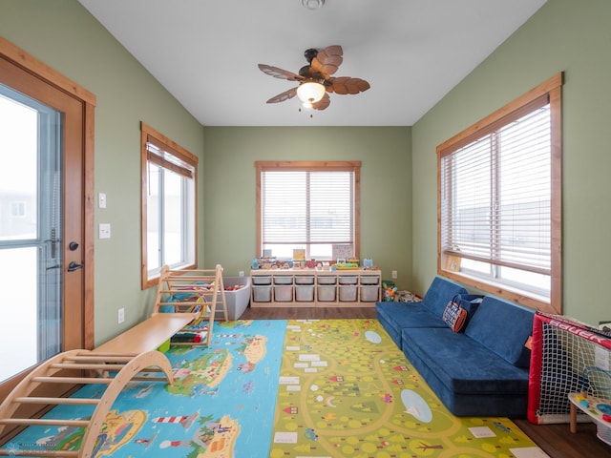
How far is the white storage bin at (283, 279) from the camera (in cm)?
410.9
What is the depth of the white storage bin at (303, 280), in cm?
413.3
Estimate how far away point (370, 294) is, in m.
4.113
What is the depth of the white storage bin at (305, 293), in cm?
412.9
